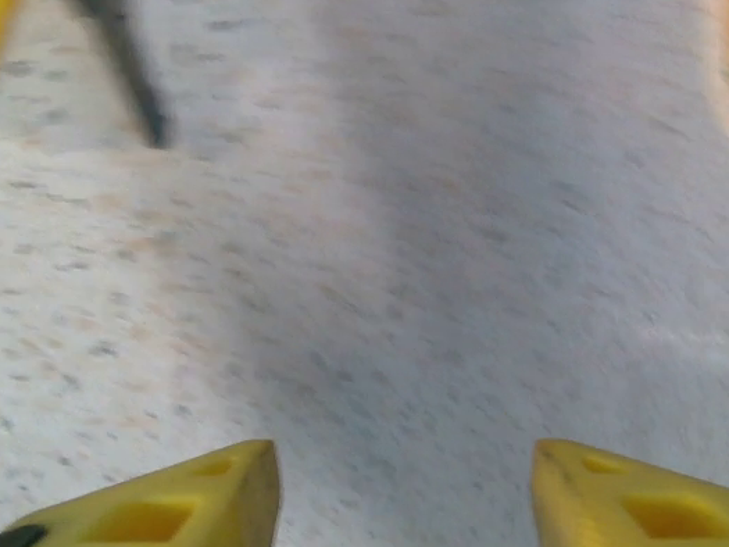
Q1. Compare point (715, 127) with point (278, 403): which one is closer to the camera?
A1. point (278, 403)

Q2. depth from camera for point (314, 233)
Report lengths in millimeters.
A2. ~145 mm

Q3. Work out how far point (607, 170) is from the camera's viewpoint. Report lengths in millimeters.
A3. ~190 mm

Q4. Need depth of point (49, 465) from the camera. Report lengths in millimeters.
A4. ~131 mm

Q5. Ranking point (596, 435) and point (200, 396) by distance from the camera, which comes out farther?
A5. point (596, 435)

Q6. Any idea how far point (200, 396) is from point (715, 127) (millimeters)?
A6. ~219 mm

Q7. Using depth, how far is point (278, 403) from point (607, 170) (millimeters)?
A7. ~138 mm

